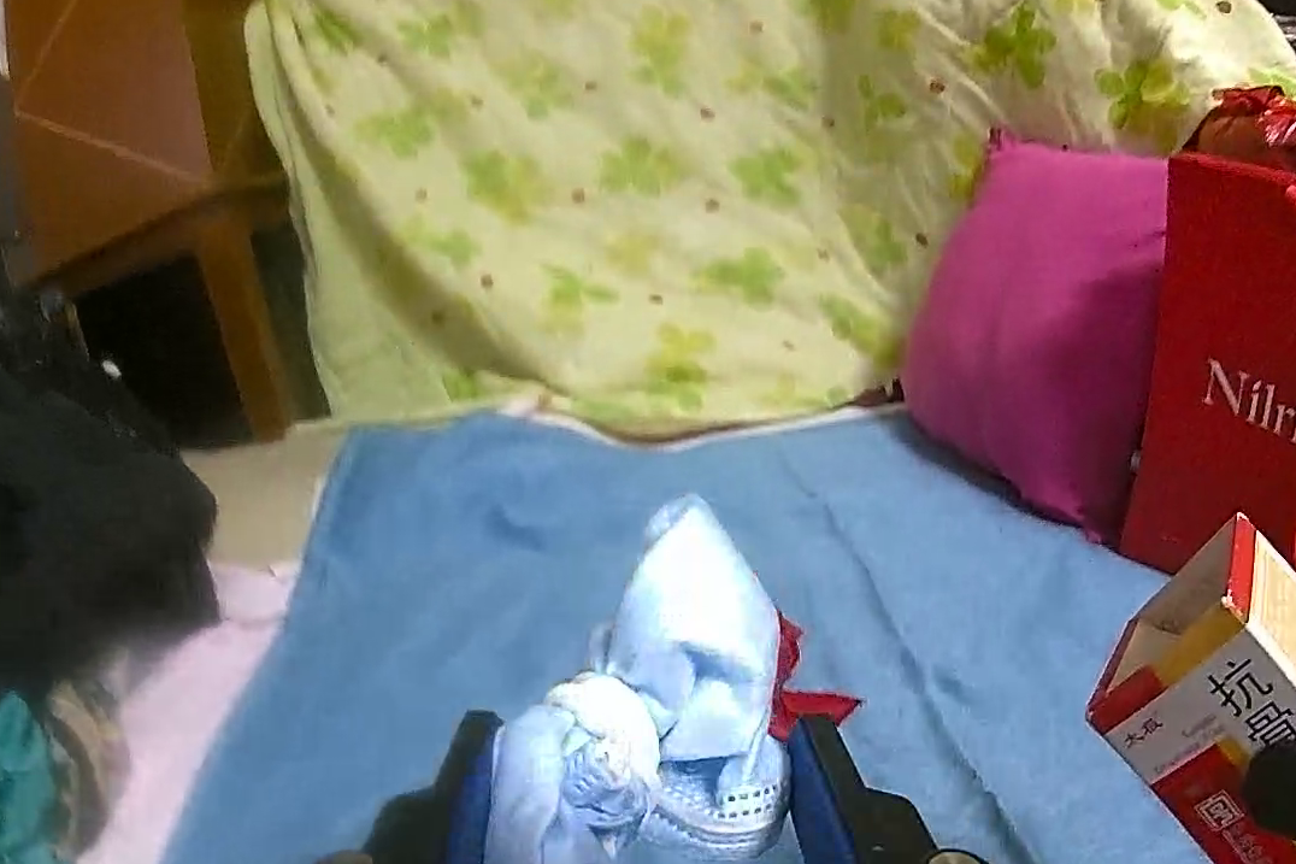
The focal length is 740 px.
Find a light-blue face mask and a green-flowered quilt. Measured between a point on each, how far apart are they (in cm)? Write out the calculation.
Light-blue face mask: pixel (658, 750), depth: about 10.9 cm
Green-flowered quilt: pixel (631, 119), depth: about 97.6 cm
Gap across the image: about 65.8 cm
Depth gap = 97.6 - 10.9 = 86.7 cm
Distance = sqrt(gap across the image^2 + depth gap^2) = sqrt(65.8^2 + 86.7^2) = 108.8 cm
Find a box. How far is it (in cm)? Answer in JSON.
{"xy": [1233, 663], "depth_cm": 10.9}
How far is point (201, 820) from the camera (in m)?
0.427
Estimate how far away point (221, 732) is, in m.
0.514
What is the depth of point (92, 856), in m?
0.408
